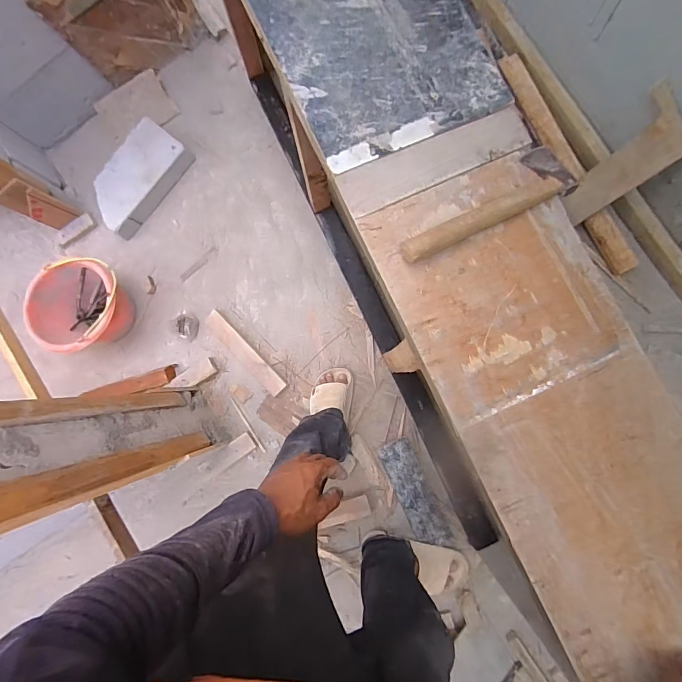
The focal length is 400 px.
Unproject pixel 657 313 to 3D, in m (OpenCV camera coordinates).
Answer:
(0.894, -0.077, 1.133)

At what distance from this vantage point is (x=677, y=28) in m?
0.88

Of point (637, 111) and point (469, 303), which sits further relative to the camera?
point (637, 111)

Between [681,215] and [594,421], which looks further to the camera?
[681,215]

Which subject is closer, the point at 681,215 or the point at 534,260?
the point at 534,260

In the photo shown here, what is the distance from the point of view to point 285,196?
4.409ft

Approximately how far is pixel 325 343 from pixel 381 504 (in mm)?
515

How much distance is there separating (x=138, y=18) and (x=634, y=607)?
186.8 centimetres

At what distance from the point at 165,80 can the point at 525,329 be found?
1.47 m

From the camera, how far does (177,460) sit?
962 mm

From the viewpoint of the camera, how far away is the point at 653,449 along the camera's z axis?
1.904 feet

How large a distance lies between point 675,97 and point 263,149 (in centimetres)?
113.3

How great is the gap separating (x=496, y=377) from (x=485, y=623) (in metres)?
0.89

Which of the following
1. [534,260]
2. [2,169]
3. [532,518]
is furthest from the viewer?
[2,169]

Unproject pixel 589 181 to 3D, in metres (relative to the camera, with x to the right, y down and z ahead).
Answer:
(0.699, -0.449, 1.126)

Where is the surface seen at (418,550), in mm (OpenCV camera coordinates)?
(210, 565, 1080)

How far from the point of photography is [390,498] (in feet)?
3.87

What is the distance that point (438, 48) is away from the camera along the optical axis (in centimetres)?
70.3

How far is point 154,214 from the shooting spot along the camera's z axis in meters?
1.39

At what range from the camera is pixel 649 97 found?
3.093 feet

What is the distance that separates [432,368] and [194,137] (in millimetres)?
1275

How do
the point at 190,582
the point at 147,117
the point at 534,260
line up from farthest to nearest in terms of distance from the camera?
1. the point at 147,117
2. the point at 534,260
3. the point at 190,582

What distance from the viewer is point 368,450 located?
1207mm
